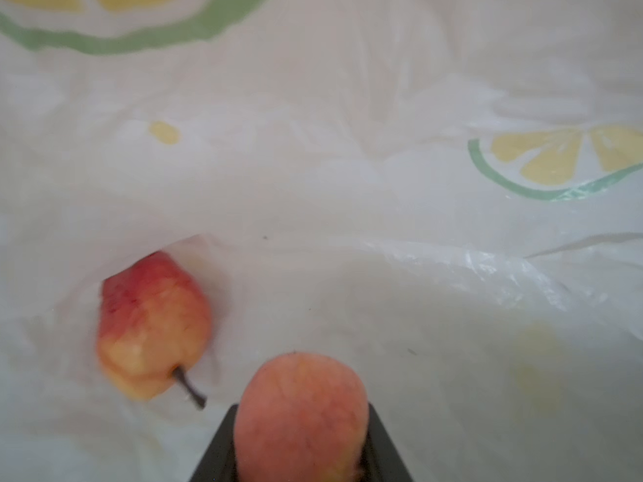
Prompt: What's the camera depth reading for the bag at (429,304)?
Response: 6.5 inches

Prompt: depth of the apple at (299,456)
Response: 2.8 inches

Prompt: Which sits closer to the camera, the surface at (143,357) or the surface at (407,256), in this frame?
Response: the surface at (143,357)

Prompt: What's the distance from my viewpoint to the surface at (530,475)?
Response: 5.4 inches

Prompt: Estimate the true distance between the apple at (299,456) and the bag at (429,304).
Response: 4.4 inches

